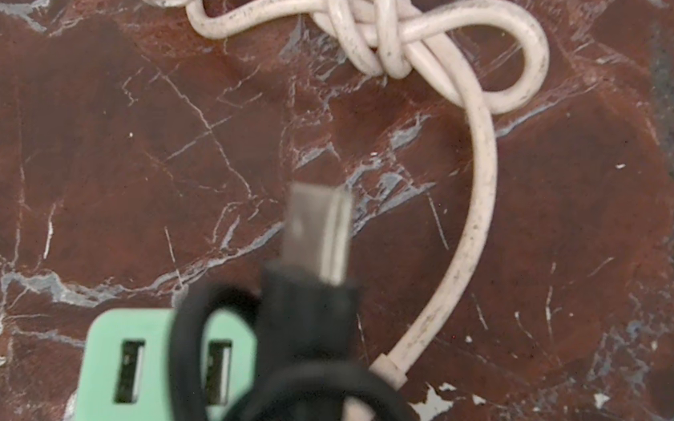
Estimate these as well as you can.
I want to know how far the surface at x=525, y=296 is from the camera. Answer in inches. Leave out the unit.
7.2
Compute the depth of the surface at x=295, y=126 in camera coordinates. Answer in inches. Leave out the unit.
8.3
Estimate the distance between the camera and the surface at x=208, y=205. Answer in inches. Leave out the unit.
7.8
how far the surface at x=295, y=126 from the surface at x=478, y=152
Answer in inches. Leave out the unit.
2.7
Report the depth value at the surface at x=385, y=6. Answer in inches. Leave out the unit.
7.2
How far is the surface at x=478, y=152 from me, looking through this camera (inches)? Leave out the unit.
7.3
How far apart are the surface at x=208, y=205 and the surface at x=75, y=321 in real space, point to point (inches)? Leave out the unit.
2.4
